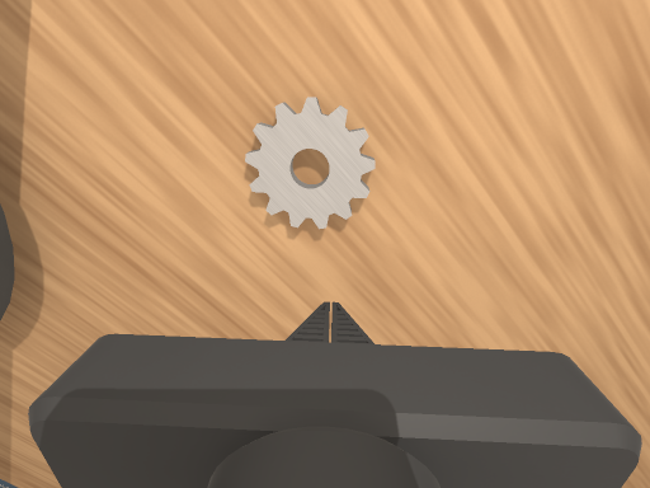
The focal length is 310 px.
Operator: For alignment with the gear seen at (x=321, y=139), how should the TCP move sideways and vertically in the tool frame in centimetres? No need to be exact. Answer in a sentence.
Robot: Translate 0 cm to the left and 8 cm up.
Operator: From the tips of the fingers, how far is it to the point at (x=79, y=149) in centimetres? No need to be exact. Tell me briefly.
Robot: 13 cm in a straight line.
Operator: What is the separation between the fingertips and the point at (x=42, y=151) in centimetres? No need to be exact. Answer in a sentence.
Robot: It's 15 cm.
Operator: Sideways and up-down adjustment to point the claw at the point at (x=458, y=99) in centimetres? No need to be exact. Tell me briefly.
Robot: Roughly 5 cm to the right and 9 cm up.
